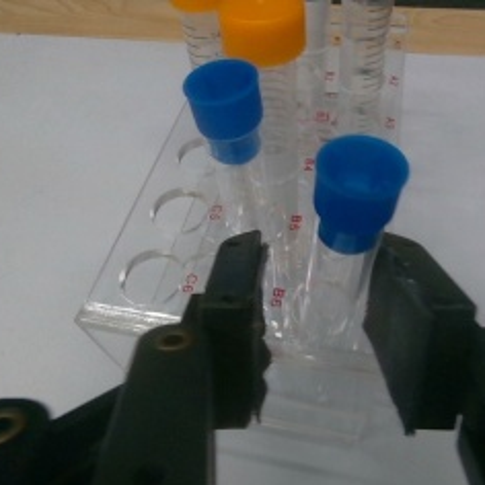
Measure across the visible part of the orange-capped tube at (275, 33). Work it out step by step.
Physical size ~ 2.0 cm
Endpoints: (220, 33), (305, 33)
Size in pixels = 305 - 220 = 85 px
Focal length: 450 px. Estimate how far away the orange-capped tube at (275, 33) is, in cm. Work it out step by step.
Distance = focal length * physical size / size in pixels = 450 * 2.0 / 85 = 10.6 cm
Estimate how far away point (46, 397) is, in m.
0.177
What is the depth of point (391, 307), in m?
0.086
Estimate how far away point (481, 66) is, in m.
0.280
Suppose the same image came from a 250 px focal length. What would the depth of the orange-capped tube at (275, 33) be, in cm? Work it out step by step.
Distance = focal length * physical size / size in pixels = 250 * 2.0 / 85 = 5.9 cm
